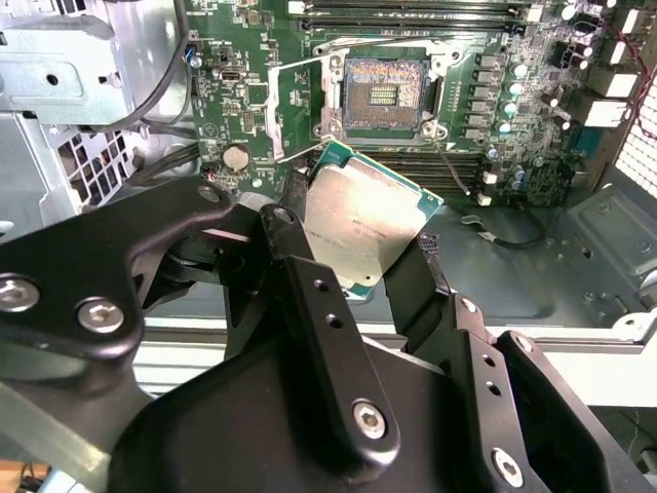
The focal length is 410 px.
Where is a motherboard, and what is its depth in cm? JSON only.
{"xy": [503, 92], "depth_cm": 29.2}
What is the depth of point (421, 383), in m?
0.084
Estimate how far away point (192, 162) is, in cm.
34.9
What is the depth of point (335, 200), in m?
0.141
